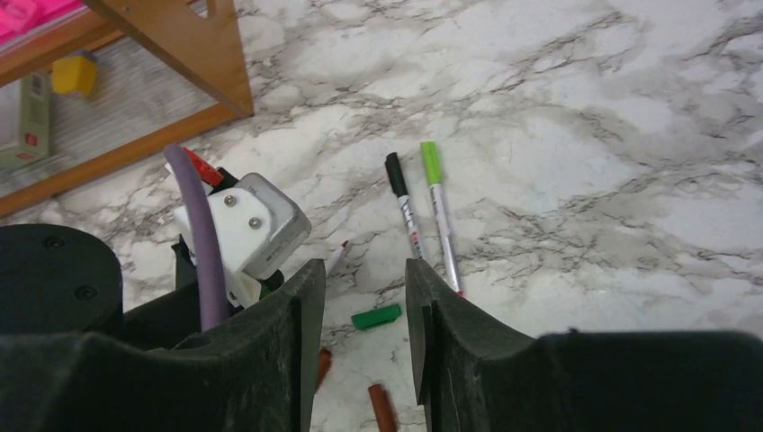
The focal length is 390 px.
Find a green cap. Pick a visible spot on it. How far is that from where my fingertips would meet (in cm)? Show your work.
Where the fingertips would meet: pixel (366, 267), depth ≈ 14.9 cm
Green cap: pixel (427, 146), depth ≈ 34.4 cm
Forward = object depth - fingertip depth = 34.4 - 14.9 = 19.5 cm
Right of the fingertips ≈ 4.5 cm
Down from the fingertips ≈ -8.2 cm
Distance = √(forward² + right² + down²) = √(19.5² + 4.5² + (-8.2)²) = 21.6 cm
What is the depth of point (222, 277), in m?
0.175
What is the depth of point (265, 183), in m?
0.197
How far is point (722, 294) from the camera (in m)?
0.276
